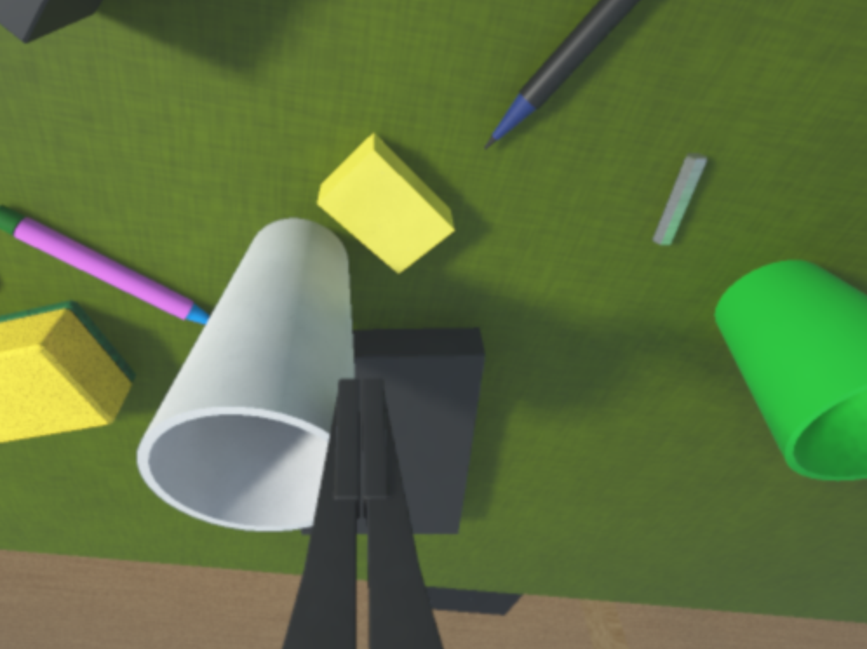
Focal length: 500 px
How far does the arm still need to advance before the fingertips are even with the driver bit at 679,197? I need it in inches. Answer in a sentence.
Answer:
Depth-wise, along the approach, the driver bit at 679,197 lies in front of the fingers by 3.6 inches.
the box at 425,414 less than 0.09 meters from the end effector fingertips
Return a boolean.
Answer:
False
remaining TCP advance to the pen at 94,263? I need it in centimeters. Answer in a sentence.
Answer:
Along where the gripper points, the separation between its tips and the pen at 94,263 is 9.8 centimeters.
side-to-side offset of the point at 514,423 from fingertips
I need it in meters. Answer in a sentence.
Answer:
In the left-right direction, the point at 514,423 is displaced from the claw by 0.094 meters right.
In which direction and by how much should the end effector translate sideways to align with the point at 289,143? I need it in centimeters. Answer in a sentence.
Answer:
Taken left-right from the claw, the point at 289,143 is located 2.7 centimeters left.
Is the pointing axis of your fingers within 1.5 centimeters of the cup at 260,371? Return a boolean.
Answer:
False
